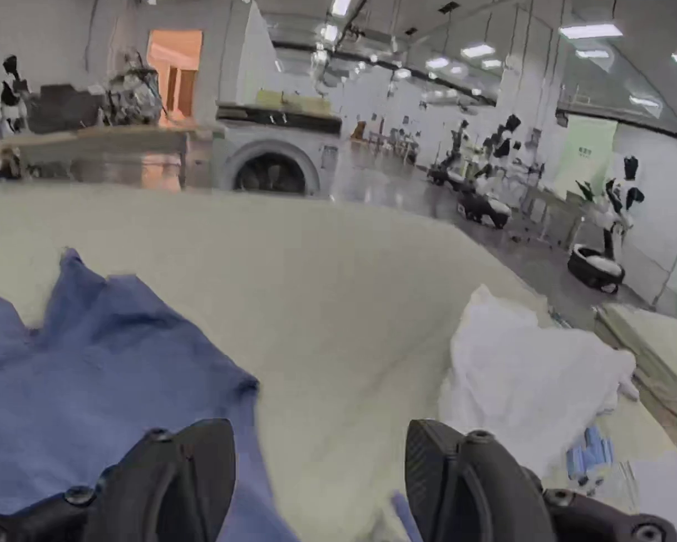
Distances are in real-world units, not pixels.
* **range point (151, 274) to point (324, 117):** 4ft
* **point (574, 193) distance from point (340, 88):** 17ft
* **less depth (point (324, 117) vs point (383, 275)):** point (383, 275)
